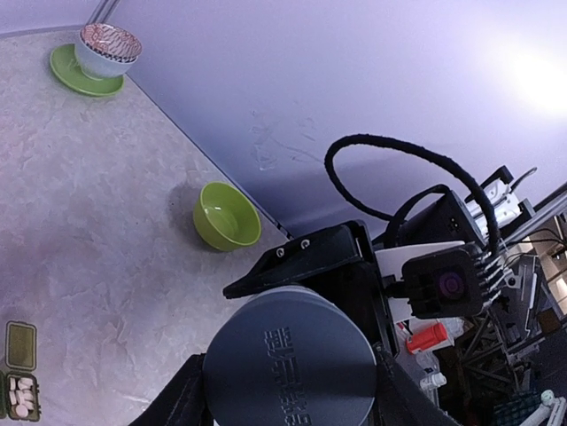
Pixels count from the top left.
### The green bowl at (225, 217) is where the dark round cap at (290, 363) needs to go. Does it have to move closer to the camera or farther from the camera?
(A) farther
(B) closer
A

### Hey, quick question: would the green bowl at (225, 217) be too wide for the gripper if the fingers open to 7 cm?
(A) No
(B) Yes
B

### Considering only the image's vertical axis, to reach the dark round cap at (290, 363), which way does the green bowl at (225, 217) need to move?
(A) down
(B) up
A

